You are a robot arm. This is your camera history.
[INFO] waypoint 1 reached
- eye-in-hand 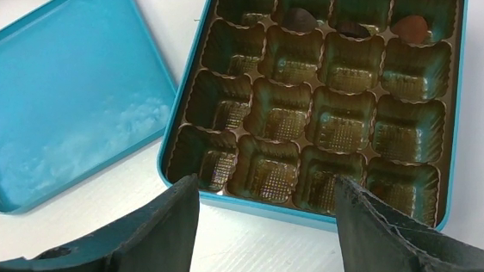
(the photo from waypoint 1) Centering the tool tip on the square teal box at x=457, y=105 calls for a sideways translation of 0.116 m to the right.
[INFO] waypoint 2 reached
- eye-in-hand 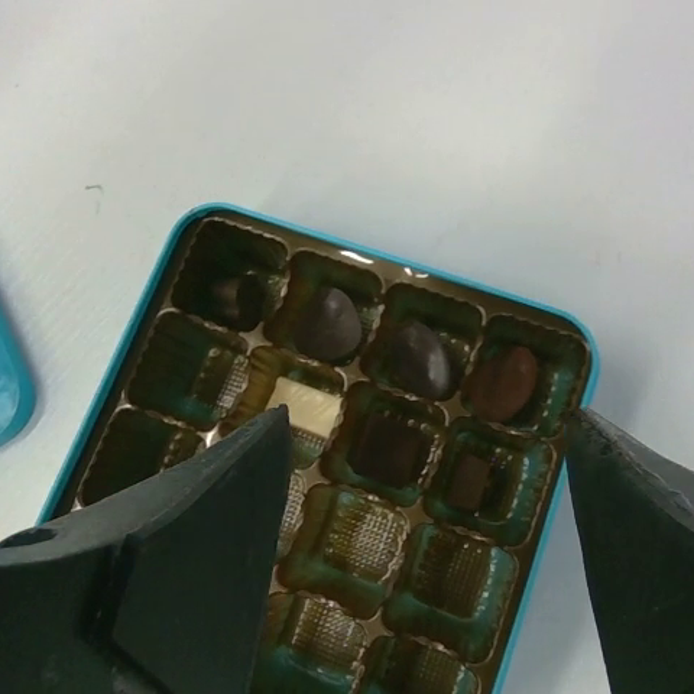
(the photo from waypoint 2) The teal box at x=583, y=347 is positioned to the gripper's right.
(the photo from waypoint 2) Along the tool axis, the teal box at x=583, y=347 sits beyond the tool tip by 0.069 m.
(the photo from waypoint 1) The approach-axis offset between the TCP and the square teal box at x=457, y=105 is 0.077 m.
